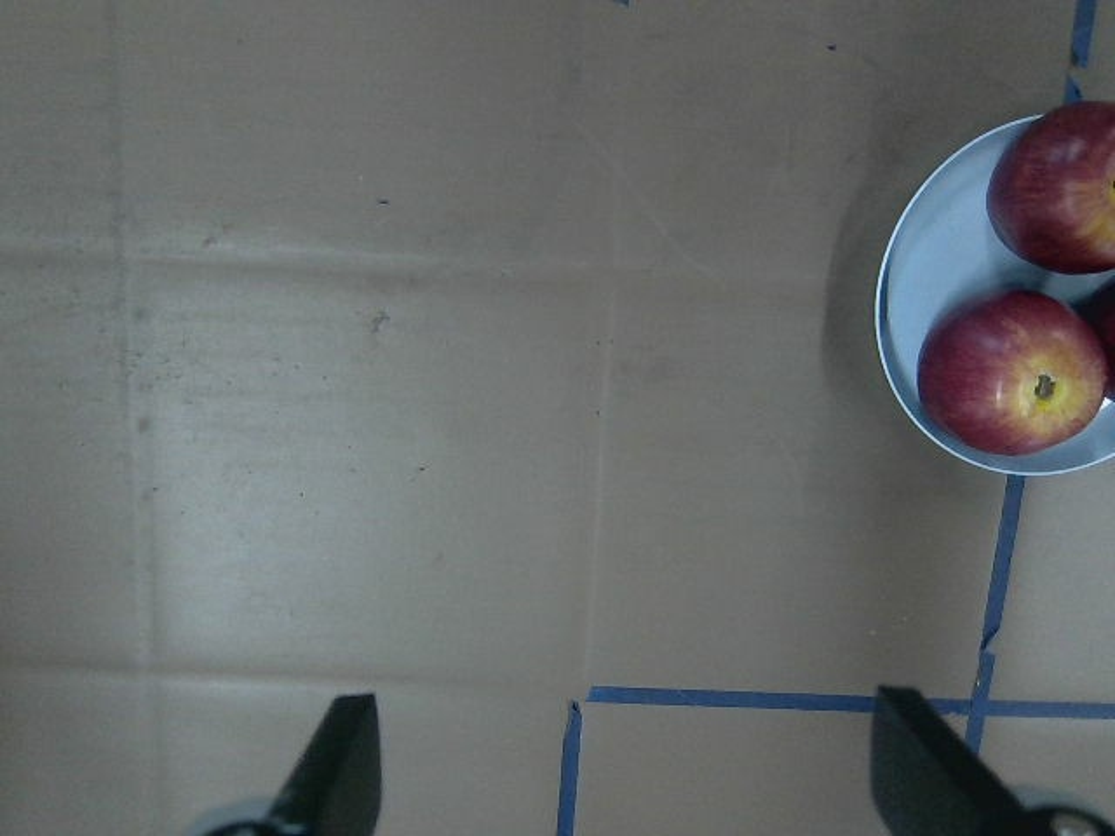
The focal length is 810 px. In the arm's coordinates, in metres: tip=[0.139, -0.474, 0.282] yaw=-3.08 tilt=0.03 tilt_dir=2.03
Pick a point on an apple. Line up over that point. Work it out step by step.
Apple: at (1013, 366)
Where the gripper would land: (579, 463)
Gap right in the picture ~ 0.195 m
Gap up in the picture ~ 0.055 m
Picture right, in the arm's axes = (cos(yaw), sin(yaw)) = (cos(-3.08), sin(-3.08)) = (-0.998, -0.062)
Picture up, in the arm's axes = (-sin(yaw), cos(yaw)) = (0.062, -0.998)
Move = gap right * picture right + gap up * picture up = 0.195 * (-0.998, -0.062) + 0.055 * (0.062, -0.998) = (-0.191, -0.067) m
Target = tip + move = (0.139, -0.474) + (-0.191, -0.067) = (-0.052, -0.541) m
Distance to move = sqrt((-0.191)**2 + (-0.067)**2) = 0.202 m
Lined up already (within 0.02 m)? 0.202 >= 0.02, so no
